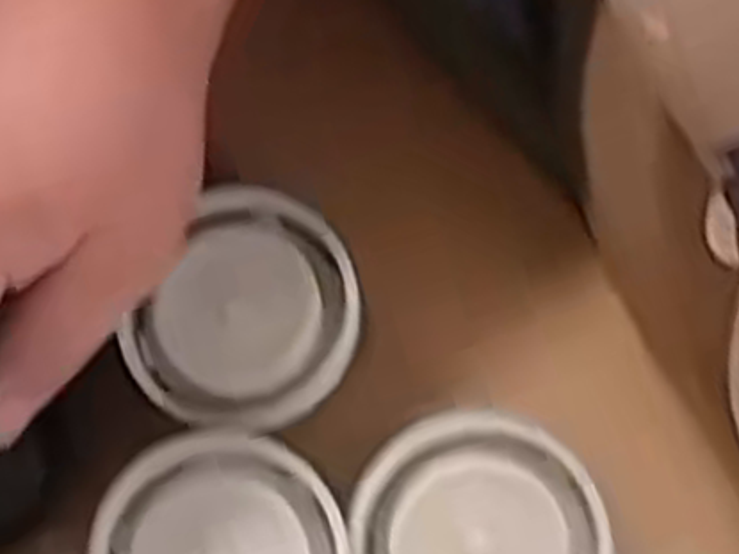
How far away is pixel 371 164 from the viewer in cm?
40.2

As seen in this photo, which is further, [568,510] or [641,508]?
[641,508]

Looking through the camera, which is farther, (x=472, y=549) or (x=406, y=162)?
(x=406, y=162)

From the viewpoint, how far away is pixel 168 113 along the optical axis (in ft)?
1.06

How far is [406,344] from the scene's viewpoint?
1.268 feet

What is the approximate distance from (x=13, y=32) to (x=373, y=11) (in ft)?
0.44

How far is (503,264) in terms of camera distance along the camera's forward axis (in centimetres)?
39.4

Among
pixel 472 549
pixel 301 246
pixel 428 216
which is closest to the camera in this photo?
pixel 472 549

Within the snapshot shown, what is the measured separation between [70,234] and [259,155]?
0.10 meters

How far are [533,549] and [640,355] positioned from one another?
83 mm

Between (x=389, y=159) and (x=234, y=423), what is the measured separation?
10.4cm

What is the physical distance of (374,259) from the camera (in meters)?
0.39

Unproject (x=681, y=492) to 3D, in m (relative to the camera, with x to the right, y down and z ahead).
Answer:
(0.086, 0.059, 0.370)

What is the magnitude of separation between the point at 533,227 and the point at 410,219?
0.119 ft

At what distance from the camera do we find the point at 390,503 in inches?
13.06

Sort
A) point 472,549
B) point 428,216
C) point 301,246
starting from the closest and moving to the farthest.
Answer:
point 472,549, point 301,246, point 428,216

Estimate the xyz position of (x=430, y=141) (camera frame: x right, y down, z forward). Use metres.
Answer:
(0.018, -0.041, 0.405)

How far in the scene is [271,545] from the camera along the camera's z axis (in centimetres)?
33.1

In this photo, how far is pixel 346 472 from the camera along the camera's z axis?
37.4 cm

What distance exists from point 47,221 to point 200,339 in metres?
0.06

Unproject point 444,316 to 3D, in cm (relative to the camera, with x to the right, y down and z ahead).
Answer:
(2.2, 1.1, 38.9)

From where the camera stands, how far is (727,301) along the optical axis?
1.074ft

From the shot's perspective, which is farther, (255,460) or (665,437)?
(665,437)
